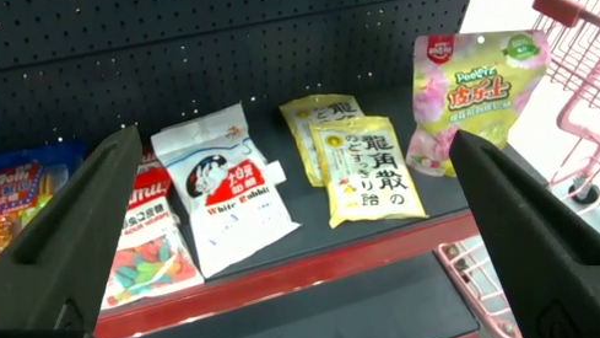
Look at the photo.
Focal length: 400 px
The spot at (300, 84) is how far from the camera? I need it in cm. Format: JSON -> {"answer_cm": 69.1}
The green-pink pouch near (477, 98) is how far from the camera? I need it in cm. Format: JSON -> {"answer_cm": 55.0}
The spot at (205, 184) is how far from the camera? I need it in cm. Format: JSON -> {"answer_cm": 53.2}
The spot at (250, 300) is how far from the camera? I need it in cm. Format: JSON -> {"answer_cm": 51.7}
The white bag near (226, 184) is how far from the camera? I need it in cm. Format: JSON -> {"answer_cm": 53.8}
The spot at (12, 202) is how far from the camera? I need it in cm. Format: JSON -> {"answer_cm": 51.4}
